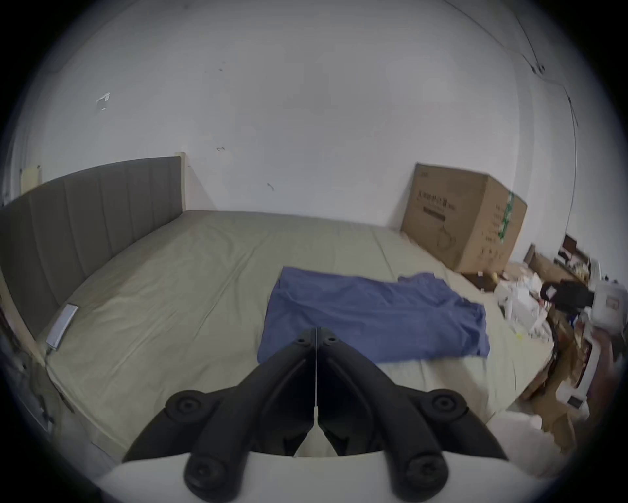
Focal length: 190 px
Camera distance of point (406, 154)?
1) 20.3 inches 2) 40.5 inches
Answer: 2
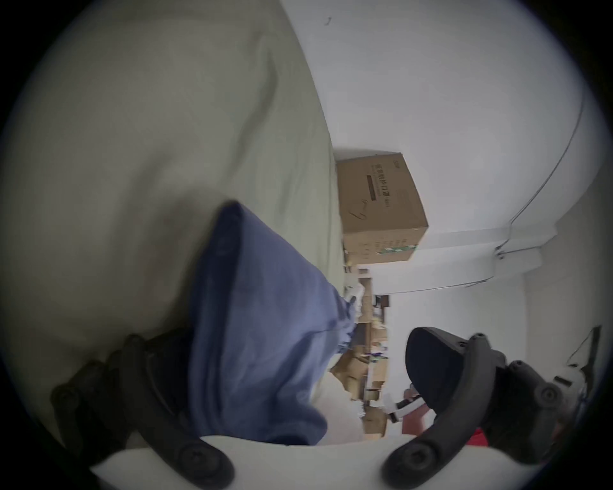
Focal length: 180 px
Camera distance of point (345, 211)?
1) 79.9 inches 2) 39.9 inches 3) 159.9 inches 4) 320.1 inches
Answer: 2
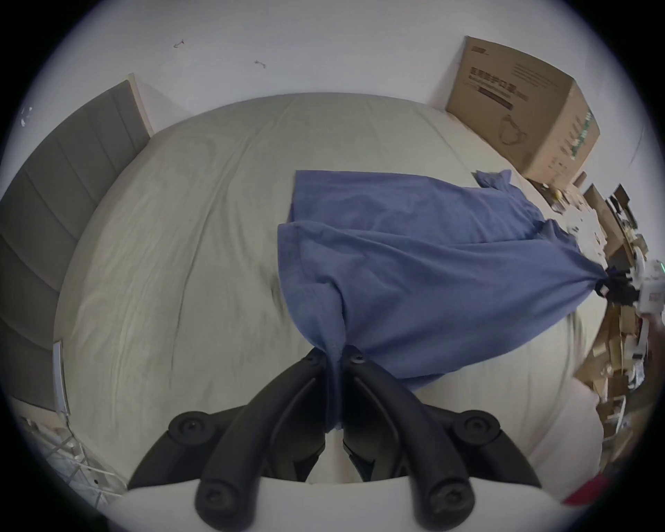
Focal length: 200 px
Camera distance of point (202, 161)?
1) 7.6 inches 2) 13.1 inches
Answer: 2
